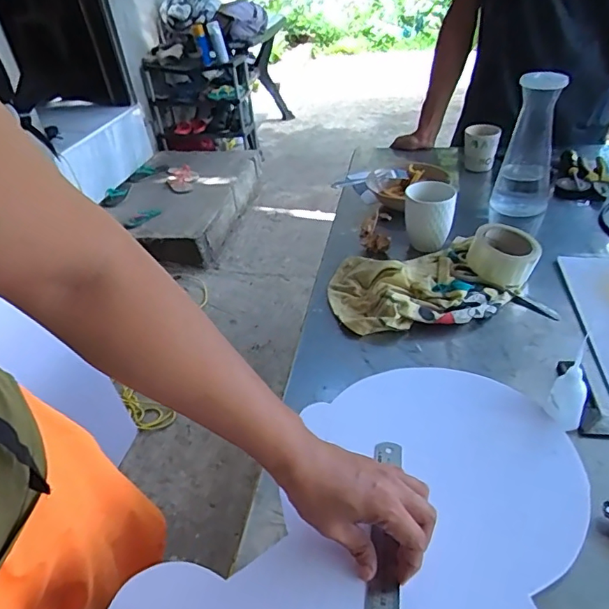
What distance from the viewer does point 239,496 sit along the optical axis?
54.37 inches

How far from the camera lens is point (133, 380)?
0.382m

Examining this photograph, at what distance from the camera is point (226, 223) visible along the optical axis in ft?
8.264

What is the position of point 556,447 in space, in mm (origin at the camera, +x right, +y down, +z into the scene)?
(272, 155, 545)

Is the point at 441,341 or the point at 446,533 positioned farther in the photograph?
the point at 441,341

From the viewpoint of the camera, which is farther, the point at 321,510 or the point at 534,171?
the point at 534,171

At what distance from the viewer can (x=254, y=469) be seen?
1.413 m

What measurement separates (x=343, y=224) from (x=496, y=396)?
0.518m

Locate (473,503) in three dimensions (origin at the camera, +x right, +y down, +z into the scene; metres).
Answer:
(0.167, 0.196, 0.495)

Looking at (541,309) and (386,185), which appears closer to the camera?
(541,309)

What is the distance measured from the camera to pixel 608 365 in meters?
0.643

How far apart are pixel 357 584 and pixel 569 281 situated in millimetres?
588

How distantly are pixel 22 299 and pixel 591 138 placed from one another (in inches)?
54.82

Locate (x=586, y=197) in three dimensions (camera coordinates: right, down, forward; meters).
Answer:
(0.574, -0.217, 1.025)

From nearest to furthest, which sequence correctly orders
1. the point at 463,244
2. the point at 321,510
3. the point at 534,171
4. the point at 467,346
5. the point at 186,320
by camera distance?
the point at 186,320 → the point at 321,510 → the point at 467,346 → the point at 463,244 → the point at 534,171

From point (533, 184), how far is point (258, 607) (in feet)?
2.934

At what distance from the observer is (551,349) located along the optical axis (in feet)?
2.216

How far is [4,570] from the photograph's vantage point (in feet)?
1.483

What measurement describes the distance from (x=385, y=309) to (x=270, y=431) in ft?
1.174

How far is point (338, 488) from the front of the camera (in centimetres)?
41.9

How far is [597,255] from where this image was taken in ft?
2.822

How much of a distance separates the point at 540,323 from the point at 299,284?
4.840 ft

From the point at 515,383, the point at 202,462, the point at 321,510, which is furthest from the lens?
the point at 202,462
